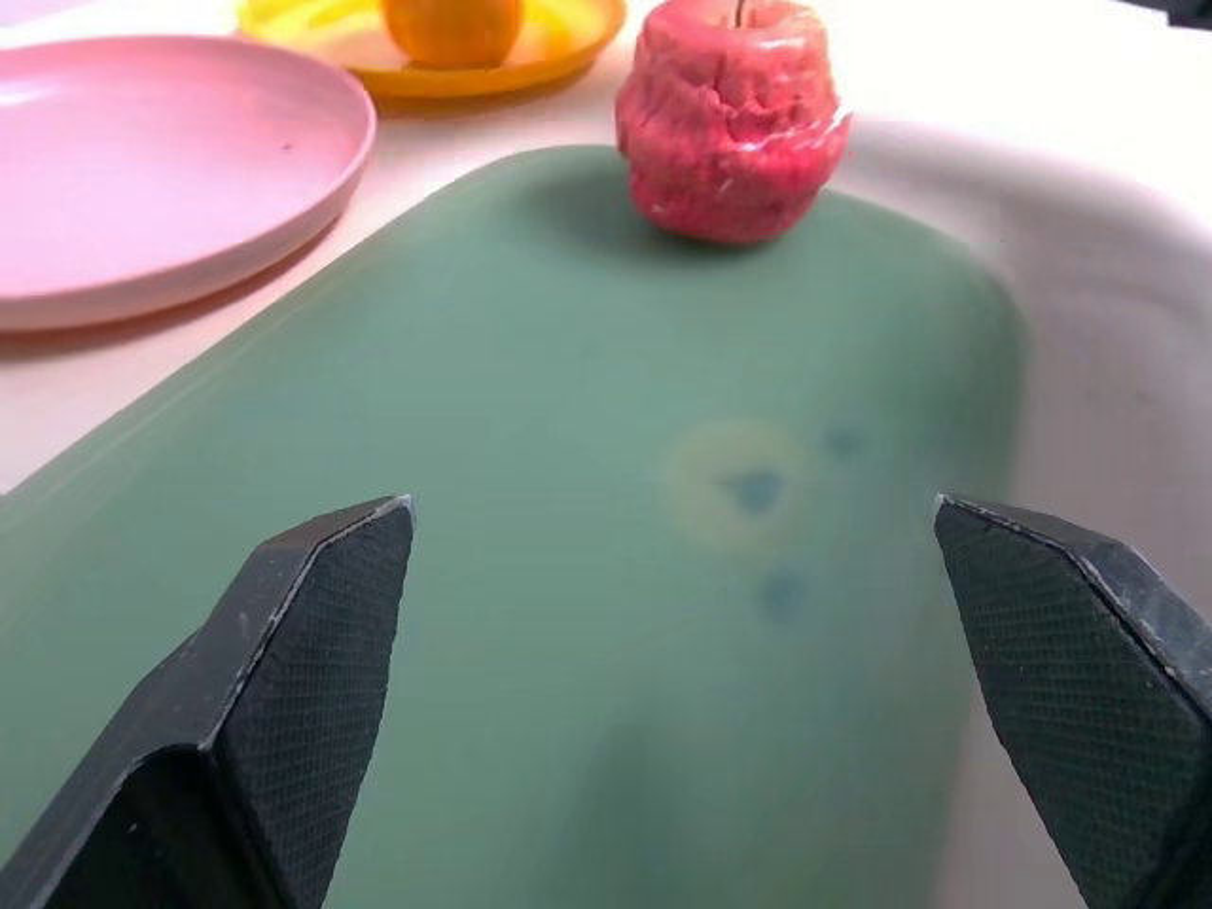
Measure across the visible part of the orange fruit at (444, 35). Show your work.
True span ≈ 5.9 cm
Endpoints: (391, 35), (517, 35)
Span in the image = 517 − 391 = 126 px
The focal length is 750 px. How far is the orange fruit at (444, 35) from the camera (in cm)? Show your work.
Distance = focal length × true span / span in the image = 750 × 5.9 / 126 = 35.1 cm
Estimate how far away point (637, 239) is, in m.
0.26
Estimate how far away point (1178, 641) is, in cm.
6.3
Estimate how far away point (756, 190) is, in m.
0.23
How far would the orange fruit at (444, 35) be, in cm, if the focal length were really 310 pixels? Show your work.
Distance = focal length × true span / span in the image = 310 × 5.9 / 126 = 14.5 cm
